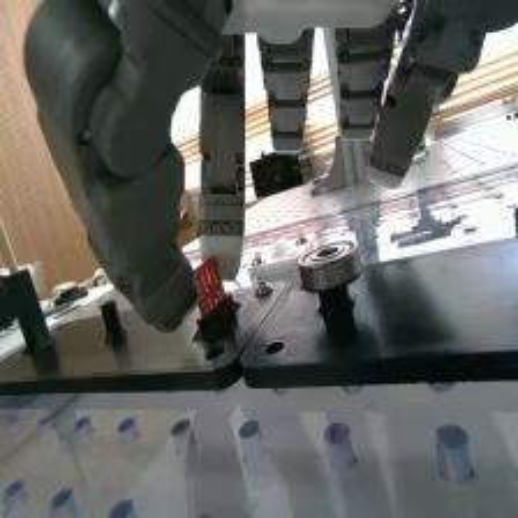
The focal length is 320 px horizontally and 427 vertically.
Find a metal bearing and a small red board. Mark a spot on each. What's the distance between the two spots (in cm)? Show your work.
Metal bearing: pixel (327, 267), depth: about 11.0 cm
Small red board: pixel (206, 278), depth: about 14.4 cm
Offset in the image plane: about 4.8 cm
Depth offset = 14.4 - 11.0 = 3.4 cm
Straight-line distance = sqrt(offset in the image plane^2 + depth offset^2) = sqrt(4.8^2 + 3.4^2) = 5.9 cm
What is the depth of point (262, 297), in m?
0.157
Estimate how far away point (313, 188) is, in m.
0.537
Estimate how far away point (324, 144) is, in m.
2.712
